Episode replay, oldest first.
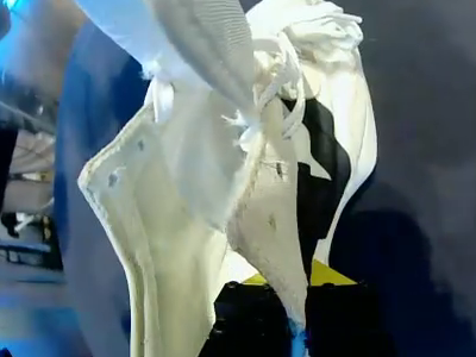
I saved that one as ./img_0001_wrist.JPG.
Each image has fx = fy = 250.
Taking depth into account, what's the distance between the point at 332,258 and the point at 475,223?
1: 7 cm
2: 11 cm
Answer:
2
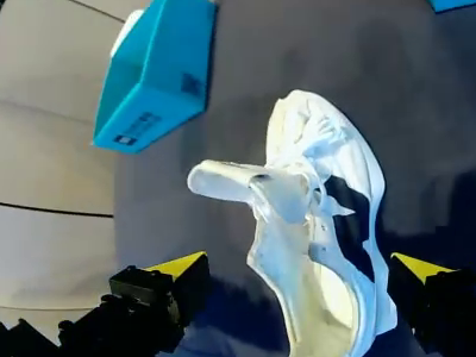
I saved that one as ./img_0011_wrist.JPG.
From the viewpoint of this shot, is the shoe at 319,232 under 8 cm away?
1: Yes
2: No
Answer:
2
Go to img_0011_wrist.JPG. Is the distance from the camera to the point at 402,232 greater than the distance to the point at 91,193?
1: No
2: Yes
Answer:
1
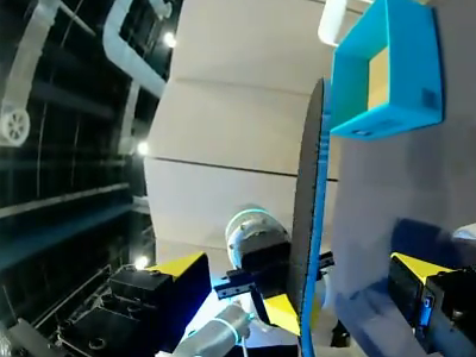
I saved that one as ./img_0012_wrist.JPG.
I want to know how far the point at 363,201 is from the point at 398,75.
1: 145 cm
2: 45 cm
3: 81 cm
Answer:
2
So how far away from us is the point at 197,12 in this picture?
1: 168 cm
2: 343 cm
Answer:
1
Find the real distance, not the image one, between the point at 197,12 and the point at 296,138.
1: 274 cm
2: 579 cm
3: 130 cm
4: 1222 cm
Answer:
3
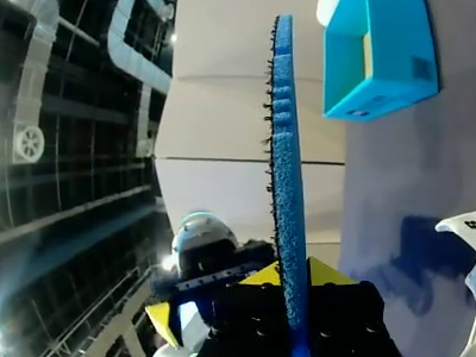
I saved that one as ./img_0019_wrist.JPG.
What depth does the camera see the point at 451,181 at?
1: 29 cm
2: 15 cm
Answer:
1
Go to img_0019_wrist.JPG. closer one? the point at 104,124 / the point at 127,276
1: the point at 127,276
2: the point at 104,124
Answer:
2
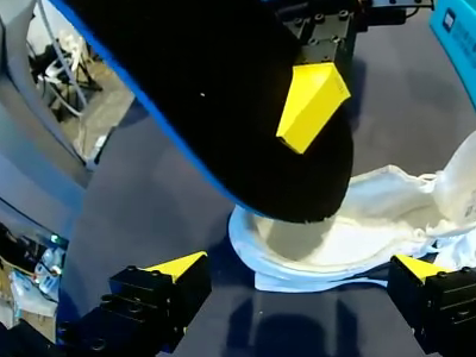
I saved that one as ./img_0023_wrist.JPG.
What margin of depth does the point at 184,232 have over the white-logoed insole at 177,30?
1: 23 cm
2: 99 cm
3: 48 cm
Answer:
1
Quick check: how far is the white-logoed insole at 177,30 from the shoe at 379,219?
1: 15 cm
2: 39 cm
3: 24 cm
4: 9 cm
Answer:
3
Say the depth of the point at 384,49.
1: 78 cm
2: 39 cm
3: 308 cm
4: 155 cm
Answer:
2
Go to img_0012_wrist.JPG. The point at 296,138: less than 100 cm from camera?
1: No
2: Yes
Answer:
1
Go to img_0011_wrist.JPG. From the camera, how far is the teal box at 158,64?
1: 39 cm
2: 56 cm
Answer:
1
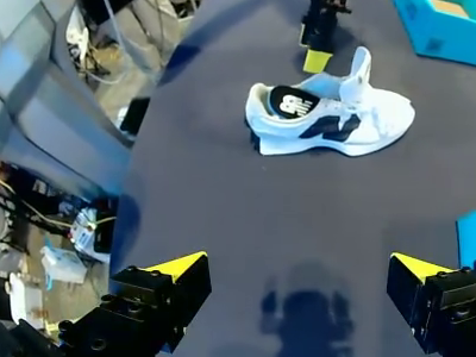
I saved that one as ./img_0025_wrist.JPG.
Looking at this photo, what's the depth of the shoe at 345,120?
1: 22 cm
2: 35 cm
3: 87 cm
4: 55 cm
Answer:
2
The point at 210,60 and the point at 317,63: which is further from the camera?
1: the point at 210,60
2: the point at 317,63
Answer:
1
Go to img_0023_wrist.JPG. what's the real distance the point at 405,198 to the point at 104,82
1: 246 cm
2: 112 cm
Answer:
1
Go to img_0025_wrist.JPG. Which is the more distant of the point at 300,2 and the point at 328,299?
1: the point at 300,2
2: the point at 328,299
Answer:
1
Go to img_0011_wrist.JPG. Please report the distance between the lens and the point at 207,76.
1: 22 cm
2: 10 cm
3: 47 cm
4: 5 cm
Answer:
3
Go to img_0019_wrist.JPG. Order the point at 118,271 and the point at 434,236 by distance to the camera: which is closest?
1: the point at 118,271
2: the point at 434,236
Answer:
2
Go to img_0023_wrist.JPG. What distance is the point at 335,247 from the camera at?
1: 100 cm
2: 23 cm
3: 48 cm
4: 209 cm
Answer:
2
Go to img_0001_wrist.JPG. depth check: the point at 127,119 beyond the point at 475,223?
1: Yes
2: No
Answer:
1
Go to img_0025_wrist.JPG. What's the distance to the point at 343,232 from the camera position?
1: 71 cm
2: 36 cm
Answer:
2
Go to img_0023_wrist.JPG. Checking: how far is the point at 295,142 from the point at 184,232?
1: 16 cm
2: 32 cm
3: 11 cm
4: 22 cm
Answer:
4
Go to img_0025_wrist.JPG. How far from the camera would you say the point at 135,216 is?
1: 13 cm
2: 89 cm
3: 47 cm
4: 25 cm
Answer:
3
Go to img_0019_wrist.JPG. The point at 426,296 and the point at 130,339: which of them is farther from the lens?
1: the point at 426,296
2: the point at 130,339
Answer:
2
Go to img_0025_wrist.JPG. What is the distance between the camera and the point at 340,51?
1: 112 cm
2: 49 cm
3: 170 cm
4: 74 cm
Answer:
2
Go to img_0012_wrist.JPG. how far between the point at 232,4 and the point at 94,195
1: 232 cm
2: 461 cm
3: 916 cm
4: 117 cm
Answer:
2
